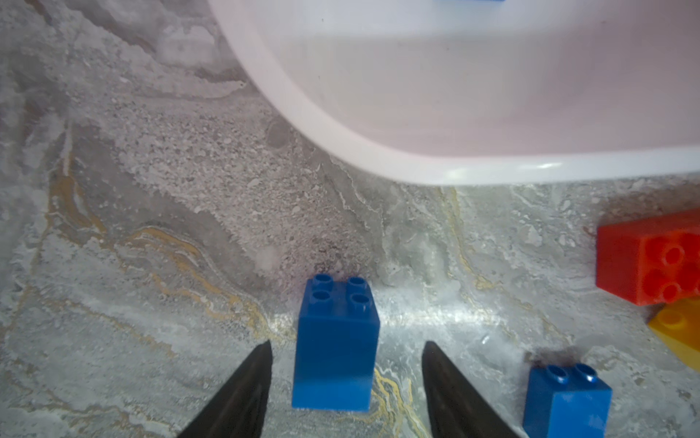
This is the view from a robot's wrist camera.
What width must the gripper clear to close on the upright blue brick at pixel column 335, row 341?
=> 3.1 cm wide.
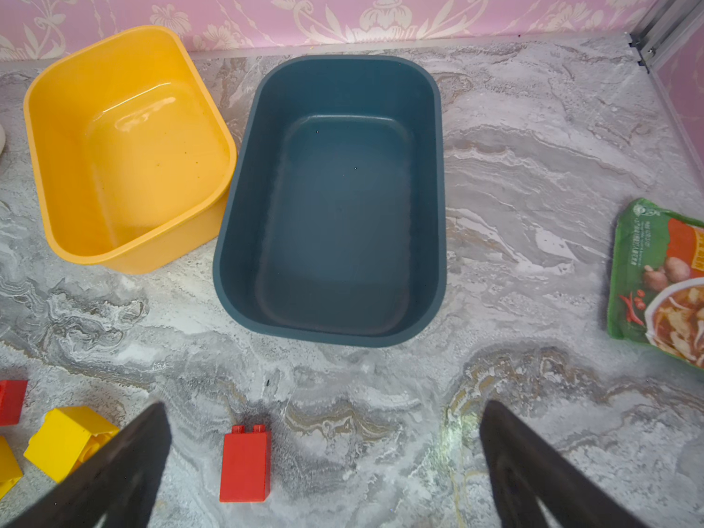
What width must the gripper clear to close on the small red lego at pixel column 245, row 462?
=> 3.4 cm wide.
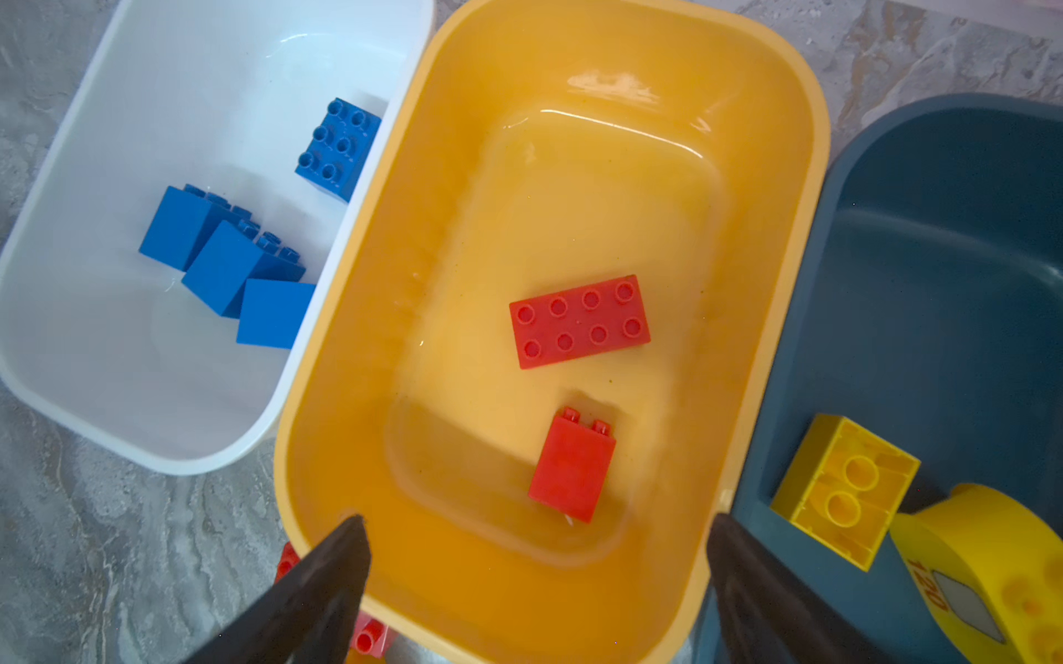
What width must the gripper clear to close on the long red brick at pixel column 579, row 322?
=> 3.2 cm wide.
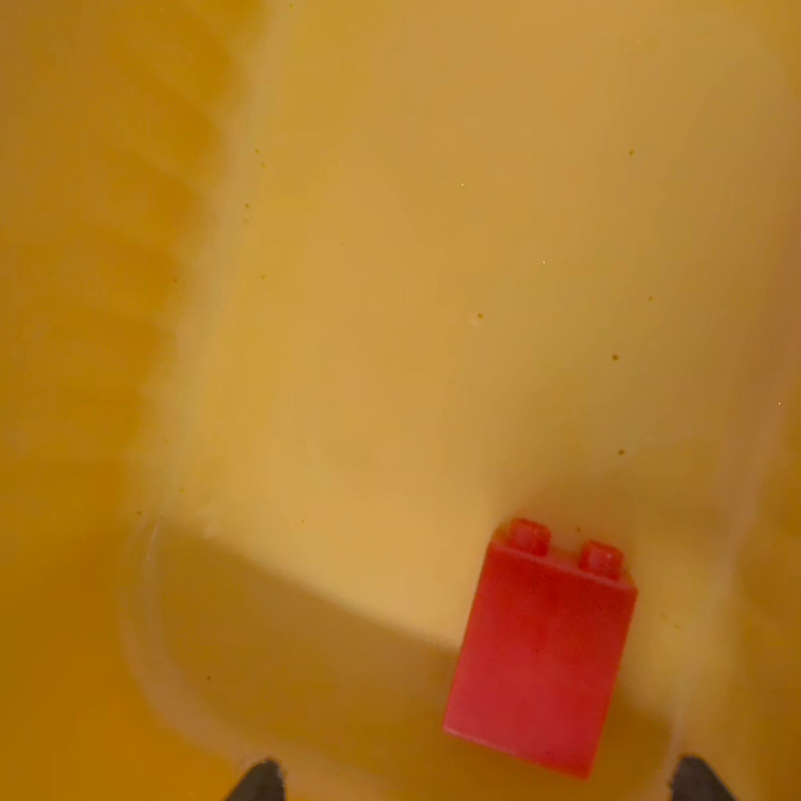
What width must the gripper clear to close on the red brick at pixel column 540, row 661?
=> 3.1 cm wide.
